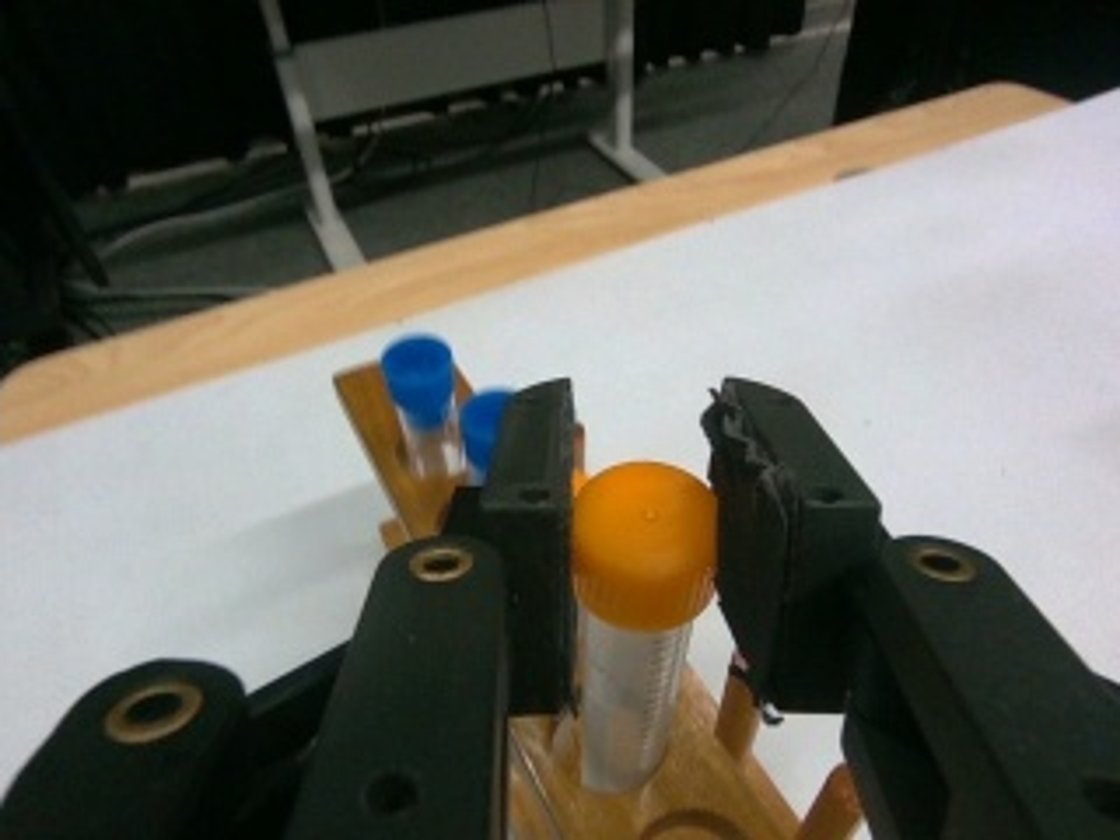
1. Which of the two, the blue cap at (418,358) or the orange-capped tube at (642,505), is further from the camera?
the blue cap
